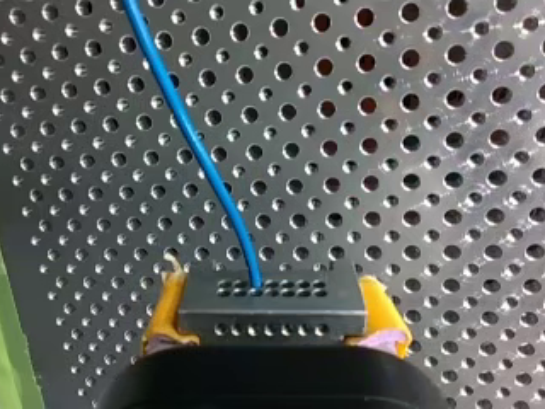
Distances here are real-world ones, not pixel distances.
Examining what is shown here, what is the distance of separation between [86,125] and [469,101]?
203 mm

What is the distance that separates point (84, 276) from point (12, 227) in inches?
2.16

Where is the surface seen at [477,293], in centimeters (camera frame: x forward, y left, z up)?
(28.1, -11.2, -4.9)

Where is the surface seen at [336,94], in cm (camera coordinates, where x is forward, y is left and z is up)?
(25.7, -3.2, 5.4)

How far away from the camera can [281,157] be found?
27.4 centimetres

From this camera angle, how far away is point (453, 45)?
0.239 m

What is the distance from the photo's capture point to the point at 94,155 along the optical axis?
0.296 metres

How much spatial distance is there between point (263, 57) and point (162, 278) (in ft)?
0.487

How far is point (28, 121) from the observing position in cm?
29.6

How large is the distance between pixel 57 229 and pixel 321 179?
17.0 cm

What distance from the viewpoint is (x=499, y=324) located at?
0.285 meters

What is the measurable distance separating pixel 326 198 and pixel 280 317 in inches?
6.90

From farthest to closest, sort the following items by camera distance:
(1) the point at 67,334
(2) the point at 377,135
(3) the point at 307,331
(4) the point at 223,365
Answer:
(1) the point at 67,334 → (2) the point at 377,135 → (3) the point at 307,331 → (4) the point at 223,365

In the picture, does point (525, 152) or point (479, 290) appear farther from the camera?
point (479, 290)

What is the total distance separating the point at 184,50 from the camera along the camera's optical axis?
0.864 feet

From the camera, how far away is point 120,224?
0.310m

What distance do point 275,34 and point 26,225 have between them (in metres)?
0.198

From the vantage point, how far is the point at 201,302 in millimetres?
111

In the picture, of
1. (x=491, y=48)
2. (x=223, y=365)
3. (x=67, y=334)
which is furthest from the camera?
(x=67, y=334)

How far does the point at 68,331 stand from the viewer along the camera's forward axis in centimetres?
35.0

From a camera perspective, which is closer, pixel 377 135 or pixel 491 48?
pixel 491 48

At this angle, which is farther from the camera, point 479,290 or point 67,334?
point 67,334

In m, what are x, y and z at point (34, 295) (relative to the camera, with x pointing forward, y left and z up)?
(0.344, 0.161, -0.062)
